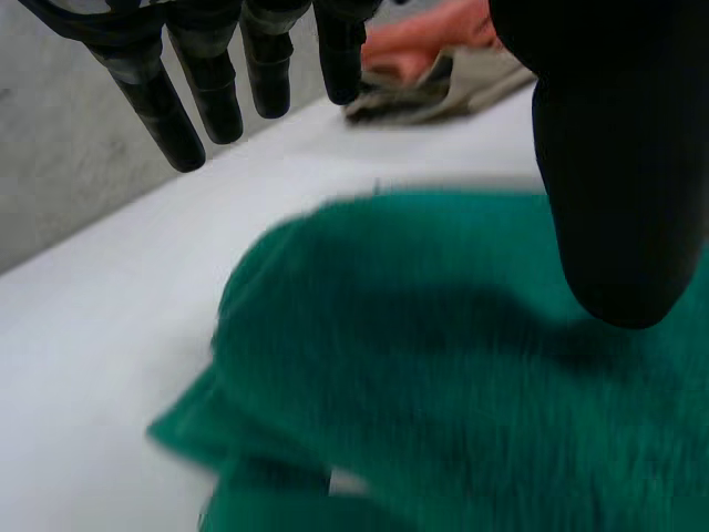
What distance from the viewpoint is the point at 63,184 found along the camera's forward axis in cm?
52.4

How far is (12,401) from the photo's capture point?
268 millimetres

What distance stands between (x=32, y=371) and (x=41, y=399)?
0.136ft

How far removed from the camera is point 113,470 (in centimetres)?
19.9

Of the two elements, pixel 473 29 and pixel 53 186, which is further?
pixel 53 186

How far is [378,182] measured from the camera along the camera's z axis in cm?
38.5

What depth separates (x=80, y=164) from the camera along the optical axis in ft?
1.754

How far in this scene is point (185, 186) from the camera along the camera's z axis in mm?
571

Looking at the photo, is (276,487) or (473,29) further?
(473,29)

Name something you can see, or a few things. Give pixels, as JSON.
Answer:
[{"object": "green cloth", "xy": [443, 355]}]

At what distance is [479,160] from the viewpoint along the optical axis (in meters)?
0.361

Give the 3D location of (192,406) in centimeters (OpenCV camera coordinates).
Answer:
(-7.8, 6.5, 20.8)

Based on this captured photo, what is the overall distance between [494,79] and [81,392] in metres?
0.445

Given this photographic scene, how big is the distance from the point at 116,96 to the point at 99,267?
265mm

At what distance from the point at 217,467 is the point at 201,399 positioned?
39 millimetres

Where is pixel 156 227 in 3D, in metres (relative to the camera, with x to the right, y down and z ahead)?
(-0.210, -0.044, 0.459)

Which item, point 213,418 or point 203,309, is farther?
point 203,309

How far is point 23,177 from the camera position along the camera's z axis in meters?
0.495
